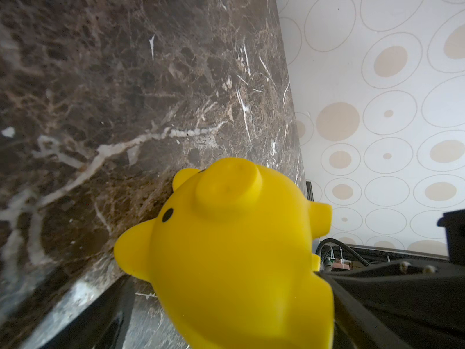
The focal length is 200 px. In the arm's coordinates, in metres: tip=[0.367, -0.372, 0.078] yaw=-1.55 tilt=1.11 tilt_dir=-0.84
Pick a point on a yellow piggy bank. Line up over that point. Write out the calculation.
Yellow piggy bank: at (222, 255)
Where the gripper would land: (144, 264)
Gap right in the image ≈ -0.018 m (measured in the arm's xy plane; from this camera angle, the point appears right of the landing spot)
Gap up in the image ≈ 0.017 m
Image right, in the arm's axes = (cos(yaw), sin(yaw)) = (cos(-1.55), sin(-1.55)) = (0.021, -1.000)
Image up, in the arm's axes = (-sin(yaw), cos(yaw)) = (1.000, 0.021)
Move = gap right × image right + gap up × image up = -0.018 × (0.021, -1.000) + 0.017 × (1.000, 0.021) = (0.017, 0.018) m
Target = tip + move = (0.367, -0.372) + (0.017, 0.018) = (0.384, -0.354) m
Distance to move = √(0.017² + 0.018²) = 0.025 m
Lined up to begin with (within 0.02 m)? 0.025 ≥ 0.02, so no
